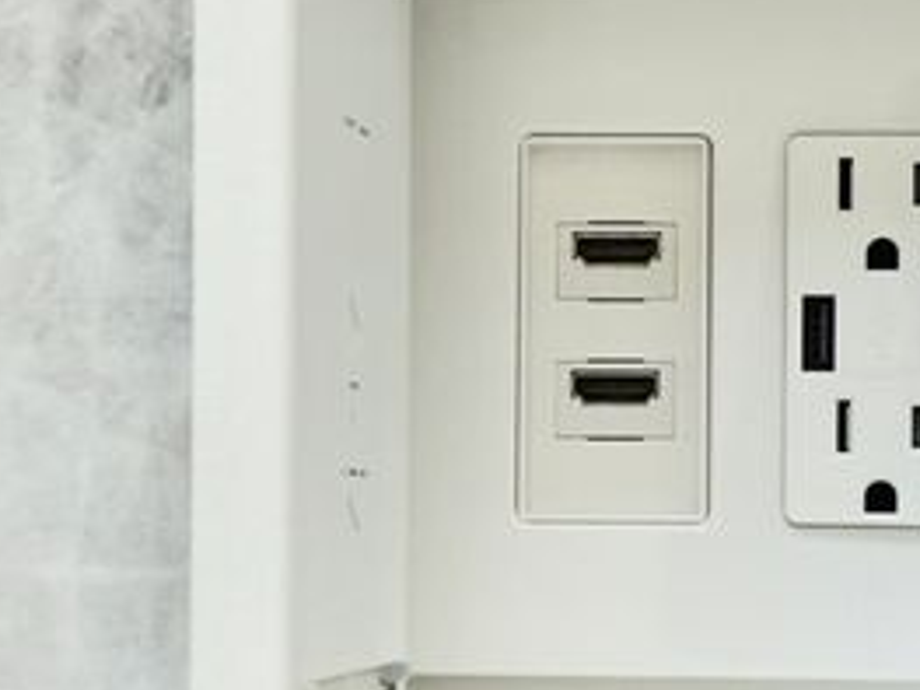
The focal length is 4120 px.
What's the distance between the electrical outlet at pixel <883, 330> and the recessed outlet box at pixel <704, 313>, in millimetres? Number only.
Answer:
31
